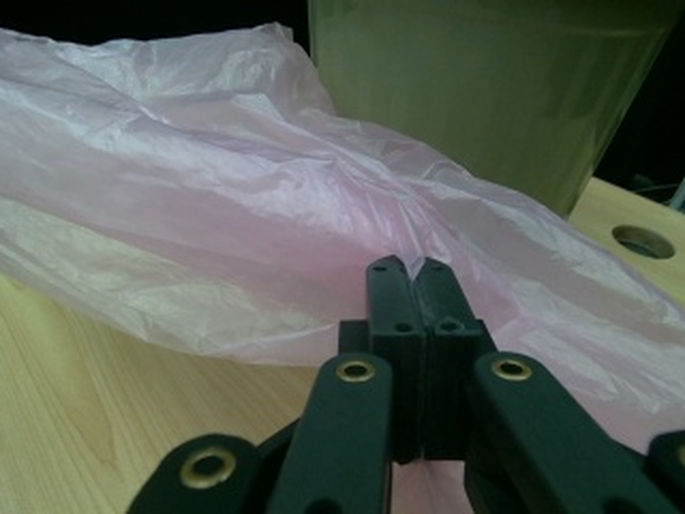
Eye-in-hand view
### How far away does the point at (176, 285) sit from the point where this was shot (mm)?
142 mm

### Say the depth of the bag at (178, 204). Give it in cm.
13.1 cm

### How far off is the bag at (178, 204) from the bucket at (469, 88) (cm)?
14.0 cm

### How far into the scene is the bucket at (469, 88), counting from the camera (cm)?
20.5 cm

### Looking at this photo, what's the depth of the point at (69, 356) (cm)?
24.3 cm

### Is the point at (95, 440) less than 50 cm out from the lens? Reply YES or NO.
YES

